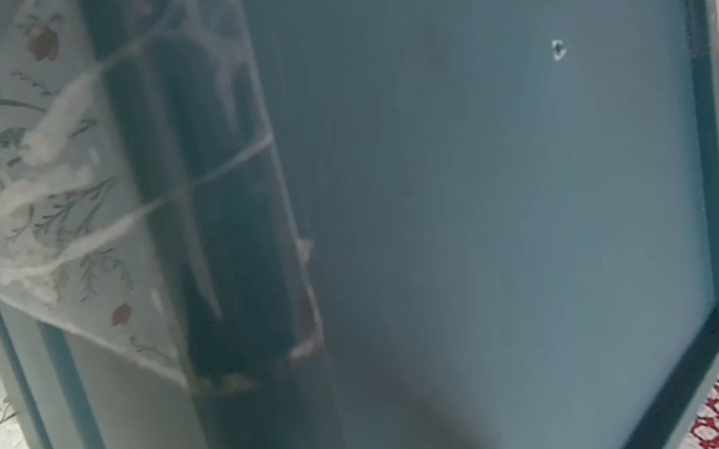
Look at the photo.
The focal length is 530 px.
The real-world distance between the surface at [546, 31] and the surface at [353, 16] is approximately 6 cm.
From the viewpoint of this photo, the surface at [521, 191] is 11 cm away.
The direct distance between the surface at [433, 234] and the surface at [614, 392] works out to 8 cm.
